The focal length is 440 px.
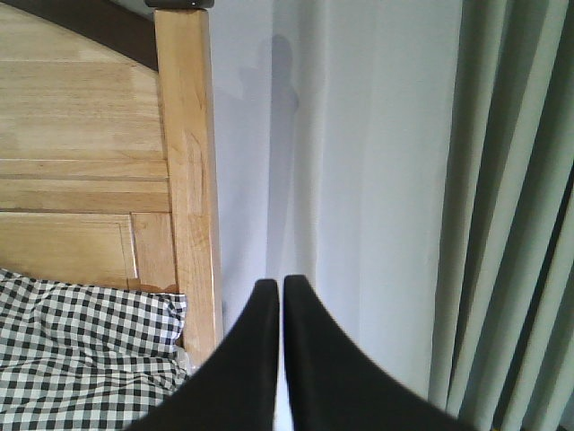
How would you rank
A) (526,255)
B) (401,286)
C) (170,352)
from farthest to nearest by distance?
(526,255), (401,286), (170,352)

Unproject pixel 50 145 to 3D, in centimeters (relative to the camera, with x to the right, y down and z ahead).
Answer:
(-33.5, -7.4, 66.0)

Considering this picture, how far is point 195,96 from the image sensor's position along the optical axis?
61.5cm

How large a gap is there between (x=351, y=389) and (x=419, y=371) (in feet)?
2.890

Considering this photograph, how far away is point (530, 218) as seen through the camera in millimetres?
889

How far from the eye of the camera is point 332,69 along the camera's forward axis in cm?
69.6

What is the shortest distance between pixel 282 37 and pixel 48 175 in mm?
421

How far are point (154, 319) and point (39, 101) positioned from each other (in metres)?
0.370

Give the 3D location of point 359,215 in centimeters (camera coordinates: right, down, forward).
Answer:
(14.6, 3.5, 79.4)

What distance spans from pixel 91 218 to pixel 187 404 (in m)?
0.694

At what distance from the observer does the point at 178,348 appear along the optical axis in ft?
2.446

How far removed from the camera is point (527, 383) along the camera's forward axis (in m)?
1.007

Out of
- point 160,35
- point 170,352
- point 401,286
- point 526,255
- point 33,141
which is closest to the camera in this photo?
point 160,35

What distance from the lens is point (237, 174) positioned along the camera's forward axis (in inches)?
31.52

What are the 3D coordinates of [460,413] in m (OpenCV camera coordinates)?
(0.460, 0.546, 1.126)

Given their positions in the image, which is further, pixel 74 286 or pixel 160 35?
pixel 74 286

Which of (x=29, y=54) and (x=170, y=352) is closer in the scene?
(x=29, y=54)

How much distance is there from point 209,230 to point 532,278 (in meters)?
0.674

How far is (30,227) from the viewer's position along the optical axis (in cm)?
70.9

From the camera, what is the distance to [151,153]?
2.151 feet

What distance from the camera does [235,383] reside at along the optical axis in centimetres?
7.0

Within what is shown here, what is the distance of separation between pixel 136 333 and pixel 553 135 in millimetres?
811

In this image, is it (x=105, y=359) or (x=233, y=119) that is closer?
(x=105, y=359)
